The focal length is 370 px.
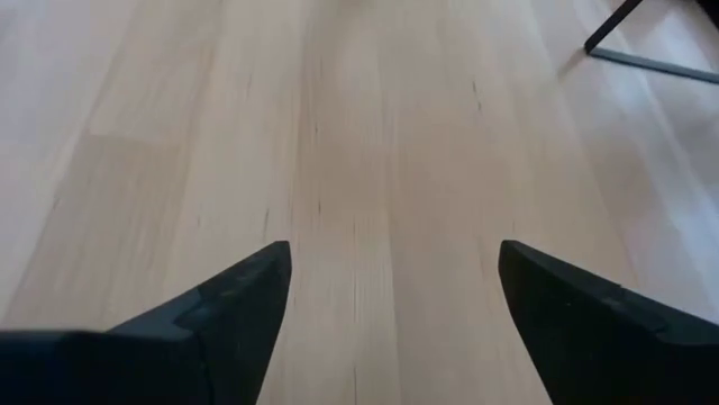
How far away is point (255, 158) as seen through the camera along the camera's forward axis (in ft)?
0.577

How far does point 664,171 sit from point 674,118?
0.067 meters

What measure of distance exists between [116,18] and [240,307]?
202 millimetres

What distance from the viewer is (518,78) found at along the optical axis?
10.13 inches

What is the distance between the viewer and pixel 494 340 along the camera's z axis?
0.163 m

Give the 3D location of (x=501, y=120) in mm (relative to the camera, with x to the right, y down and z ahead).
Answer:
(92, -52, 232)

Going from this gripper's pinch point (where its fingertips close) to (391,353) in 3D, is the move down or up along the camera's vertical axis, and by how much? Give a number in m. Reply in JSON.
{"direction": "down", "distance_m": 0.043}

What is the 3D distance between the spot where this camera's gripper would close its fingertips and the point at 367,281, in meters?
0.054

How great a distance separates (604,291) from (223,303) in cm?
7.5

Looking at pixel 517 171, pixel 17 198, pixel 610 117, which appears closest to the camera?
pixel 17 198

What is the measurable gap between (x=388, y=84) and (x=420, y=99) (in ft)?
0.071

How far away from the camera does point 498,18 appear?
28.7 cm

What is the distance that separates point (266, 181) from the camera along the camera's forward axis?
0.563ft

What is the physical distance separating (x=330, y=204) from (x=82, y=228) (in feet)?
0.332

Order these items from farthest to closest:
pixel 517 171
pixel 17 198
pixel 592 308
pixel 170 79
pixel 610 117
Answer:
pixel 610 117 > pixel 517 171 > pixel 170 79 > pixel 17 198 > pixel 592 308

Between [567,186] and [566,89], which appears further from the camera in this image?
[566,89]

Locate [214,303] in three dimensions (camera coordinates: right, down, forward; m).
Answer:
(-0.027, 0.019, 0.069)

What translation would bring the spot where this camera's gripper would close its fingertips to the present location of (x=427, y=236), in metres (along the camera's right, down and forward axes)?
(0.024, -0.002, 0.070)

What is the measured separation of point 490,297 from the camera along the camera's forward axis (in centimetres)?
17.2

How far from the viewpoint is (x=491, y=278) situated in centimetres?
17.7

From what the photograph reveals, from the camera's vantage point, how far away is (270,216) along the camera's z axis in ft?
0.538

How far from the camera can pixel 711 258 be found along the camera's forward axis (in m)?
0.221

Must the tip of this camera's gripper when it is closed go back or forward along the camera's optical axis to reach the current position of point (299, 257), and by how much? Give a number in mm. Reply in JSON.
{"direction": "forward", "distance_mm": 49}

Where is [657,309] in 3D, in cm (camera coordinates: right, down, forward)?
(5.4, 1.9, 6.5)

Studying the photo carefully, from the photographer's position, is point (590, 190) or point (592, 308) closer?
point (592, 308)

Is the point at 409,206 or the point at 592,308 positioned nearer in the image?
the point at 592,308
